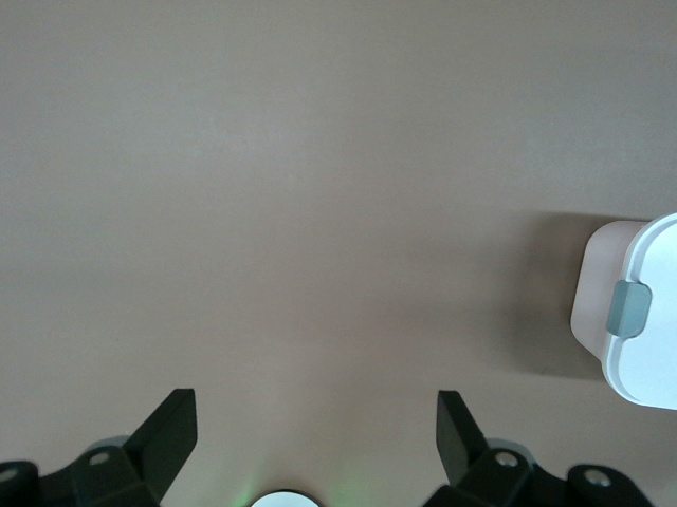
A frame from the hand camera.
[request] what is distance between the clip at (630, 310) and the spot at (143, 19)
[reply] 0.730 m.
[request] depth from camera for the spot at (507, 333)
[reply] 0.633 m.
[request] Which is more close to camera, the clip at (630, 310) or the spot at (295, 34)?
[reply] The clip at (630, 310).
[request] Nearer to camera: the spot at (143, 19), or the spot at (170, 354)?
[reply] The spot at (143, 19).
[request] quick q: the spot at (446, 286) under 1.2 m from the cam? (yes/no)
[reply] Yes.
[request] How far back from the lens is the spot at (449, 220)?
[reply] 0.606 m.
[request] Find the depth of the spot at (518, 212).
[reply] 0.601 m.
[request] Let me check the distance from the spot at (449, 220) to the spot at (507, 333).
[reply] 0.200 m.
